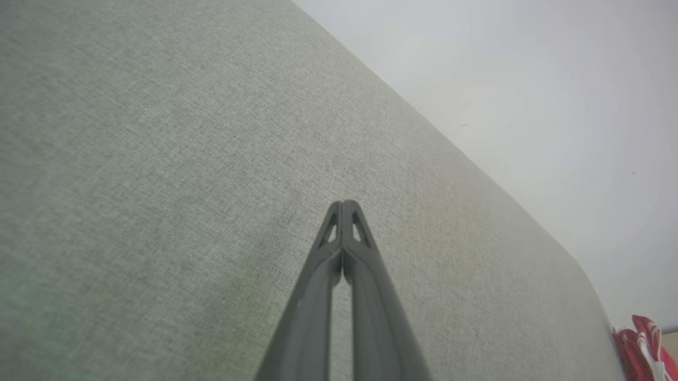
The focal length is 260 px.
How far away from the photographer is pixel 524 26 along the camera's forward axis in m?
0.46

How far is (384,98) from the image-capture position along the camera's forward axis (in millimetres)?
337

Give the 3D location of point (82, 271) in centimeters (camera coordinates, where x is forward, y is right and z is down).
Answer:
(9.9, -10.5, 2.9)

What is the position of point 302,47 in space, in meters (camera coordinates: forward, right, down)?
(0.277, -0.042, -0.168)

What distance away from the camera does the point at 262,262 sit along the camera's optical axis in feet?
0.46

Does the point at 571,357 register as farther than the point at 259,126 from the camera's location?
Yes

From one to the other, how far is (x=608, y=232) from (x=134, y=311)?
3.422ft

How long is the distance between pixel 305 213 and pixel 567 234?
0.90 meters

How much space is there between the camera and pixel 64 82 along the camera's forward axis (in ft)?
0.40

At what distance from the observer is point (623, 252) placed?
73.2cm

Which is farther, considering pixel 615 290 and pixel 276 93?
pixel 615 290

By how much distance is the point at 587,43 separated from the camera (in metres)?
0.45

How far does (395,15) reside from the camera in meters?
0.49

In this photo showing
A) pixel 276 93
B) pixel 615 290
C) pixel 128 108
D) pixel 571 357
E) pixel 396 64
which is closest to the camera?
pixel 128 108

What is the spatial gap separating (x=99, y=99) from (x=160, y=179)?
0.05 meters

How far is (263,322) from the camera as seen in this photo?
12.8cm

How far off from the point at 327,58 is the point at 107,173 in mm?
259

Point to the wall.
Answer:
(529, 80)
